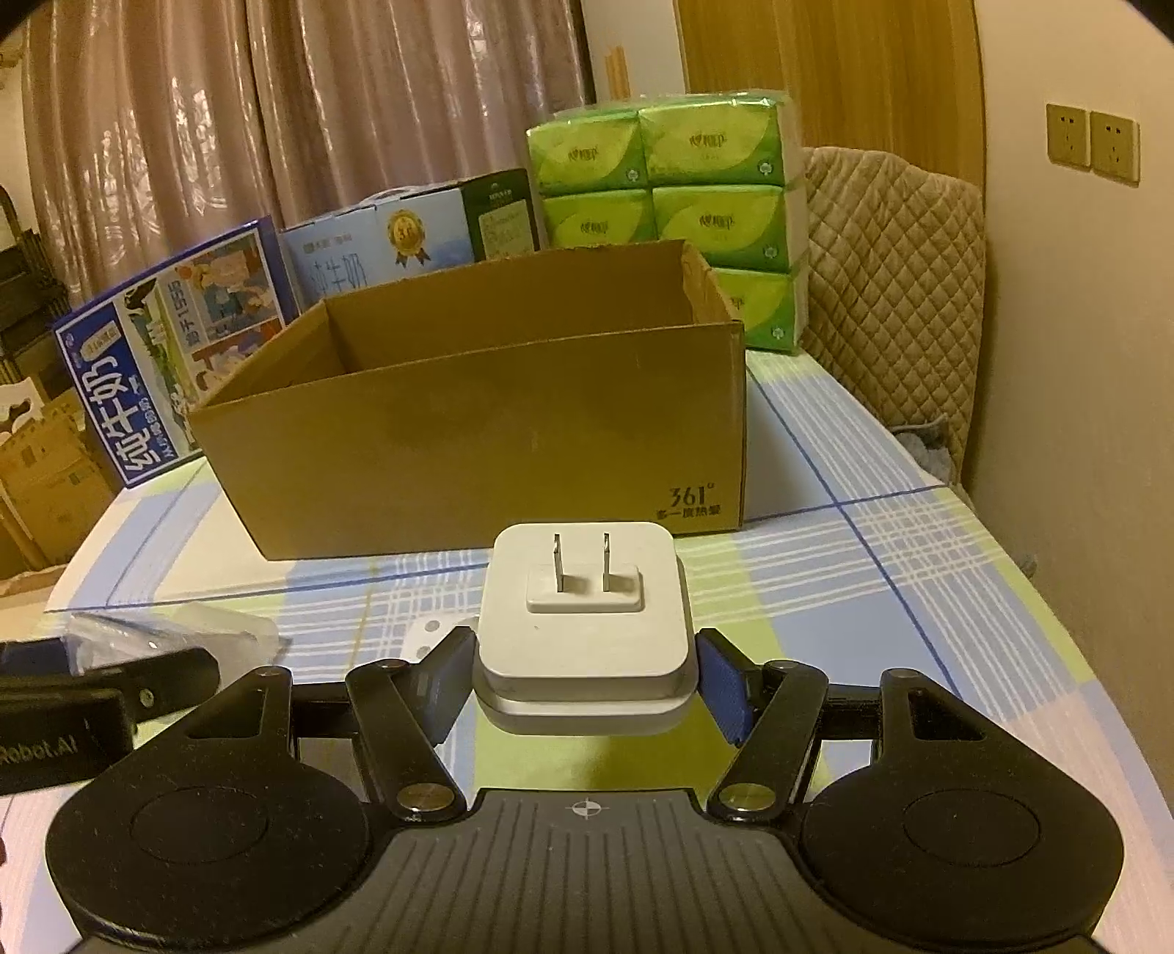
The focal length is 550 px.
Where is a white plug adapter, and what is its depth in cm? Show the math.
Pixel: (582, 630)
Endpoints: (475, 631), (692, 627)
Size in the image = √((692 − 475)² + (631 − 627)²) = 217 px
True size ≈ 5.1 cm
Depth = focal length × true size ÷ size in the image = 550 × 5.1 ÷ 217 = 12.9 cm
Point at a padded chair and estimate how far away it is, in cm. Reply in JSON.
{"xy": [894, 279], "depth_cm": 60.9}
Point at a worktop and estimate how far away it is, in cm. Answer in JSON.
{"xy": [880, 587], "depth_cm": 26.1}
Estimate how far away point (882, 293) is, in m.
0.62
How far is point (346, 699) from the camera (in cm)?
8.2
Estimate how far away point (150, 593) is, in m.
0.34
